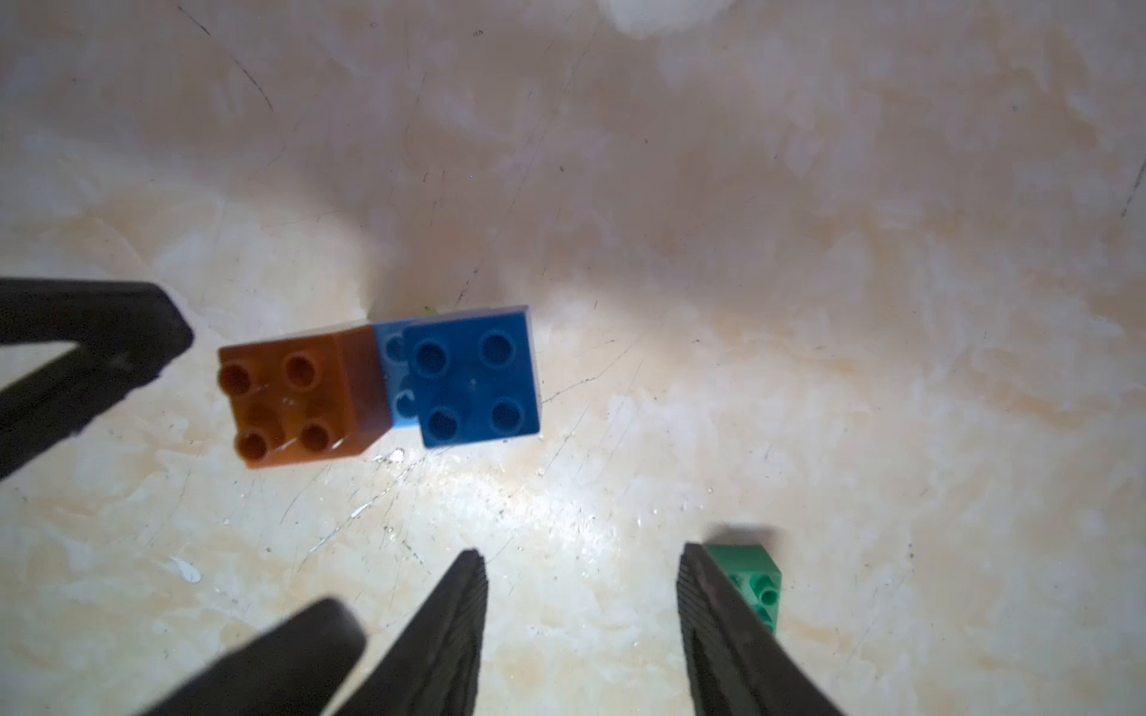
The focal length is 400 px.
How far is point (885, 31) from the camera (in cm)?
16.6
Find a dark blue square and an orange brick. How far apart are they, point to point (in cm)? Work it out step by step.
Dark blue square: pixel (471, 349), depth ≈ 10.0 cm
Orange brick: pixel (304, 389), depth ≈ 10.1 cm
Offset across the image ≈ 4.3 cm
Depth offset = 10.1 - 10.0 = 0.1 cm
Total distance = √(offset across the image² + depth offset²) = √(4.3² + 0.1²) = 4.3 cm
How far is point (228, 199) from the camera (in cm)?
16.9
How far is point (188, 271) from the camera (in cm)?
17.3
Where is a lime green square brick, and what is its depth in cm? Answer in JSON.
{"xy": [746, 562], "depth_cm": 18.9}
